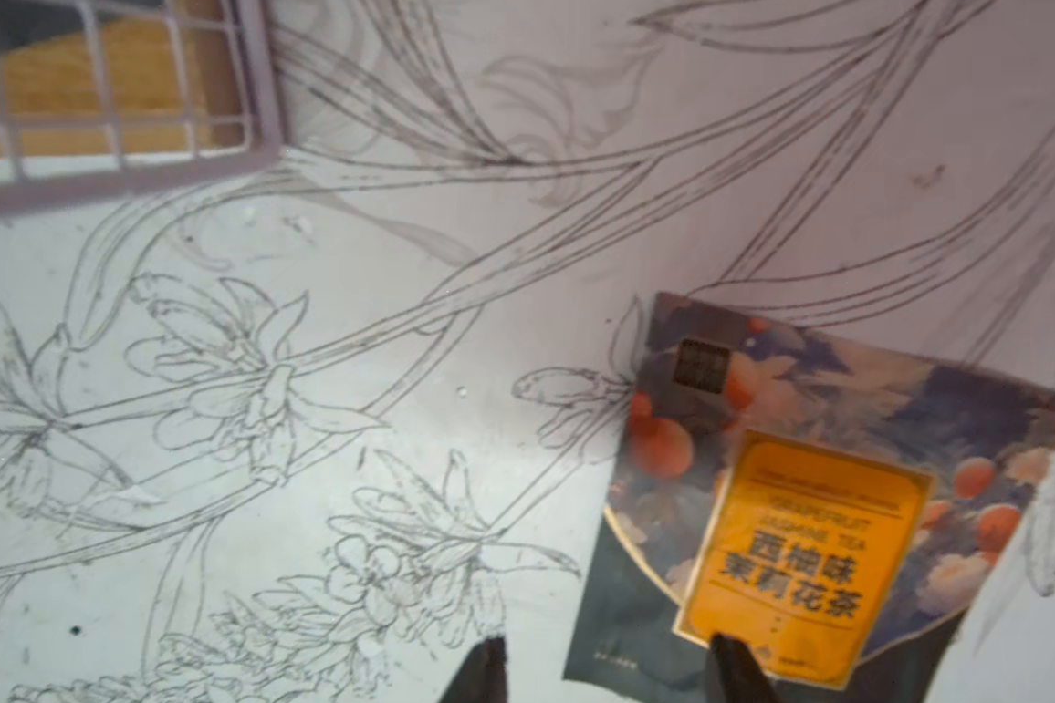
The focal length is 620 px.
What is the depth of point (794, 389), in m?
0.12
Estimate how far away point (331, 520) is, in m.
0.13
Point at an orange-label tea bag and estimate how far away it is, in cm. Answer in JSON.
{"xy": [813, 524], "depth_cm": 12.2}
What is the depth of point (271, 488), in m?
0.13
